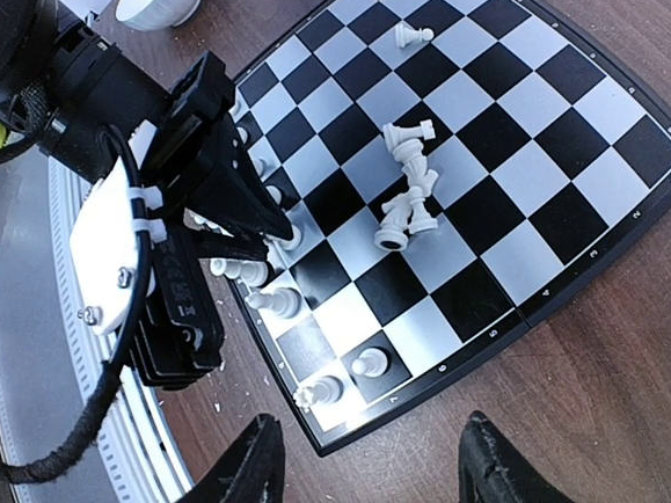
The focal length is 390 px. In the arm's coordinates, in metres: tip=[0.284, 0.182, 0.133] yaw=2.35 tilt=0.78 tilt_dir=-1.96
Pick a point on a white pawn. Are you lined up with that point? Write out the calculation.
White pawn: pixel (407, 36)
Spot straight below the gripper: (444, 382)
Gap right in the picture ≈ -0.005 m
Gap up in the picture ≈ 0.207 m
Picture right, in the arm's axes = (cos(yaw), sin(yaw)) = (cos(2.35), sin(2.35)) = (-0.703, 0.711)
Picture up, in the arm's axes = (-sin(yaw), cos(yaw)) = (-0.711, -0.703)
Move = gap right × picture right + gap up × picture up = -0.005 × (-0.703, 0.711) + 0.207 × (-0.711, -0.703) = (-0.144, -0.149) m
Target = tip + move = (0.284, 0.182) + (-0.144, -0.149) = (0.140, 0.033) m
Length of the move = √((-0.144)² + (-0.149)²) = 0.207 m
Lined up (within 0.02 m)? 0.207 ≥ 0.02, so no
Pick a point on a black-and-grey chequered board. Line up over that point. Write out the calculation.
Black-and-grey chequered board: pixel (559, 161)
Spot straight below the gripper: (444, 382)
Gap right in the picture ≈ 0.071 m
Gap up in the picture ≈ 0.109 m
Picture right, in the arm's axes = (cos(yaw), sin(yaw)) = (cos(2.35), sin(2.35)) = (-0.703, 0.711)
Picture up, in the arm's axes = (-sin(yaw), cos(yaw)) = (-0.711, -0.703)
Move = gap right × picture right + gap up × picture up = 0.071 × (-0.703, 0.711) + 0.109 × (-0.711, -0.703) = (-0.127, -0.026) m
Target = tip + move = (0.284, 0.182) + (-0.127, -0.026) = (0.157, 0.156) m
Length of the move = √((-0.127)² + (-0.026)²) = 0.130 m
Lined up before the move (within 0.02 m)? 0.130 ≥ 0.02, so no
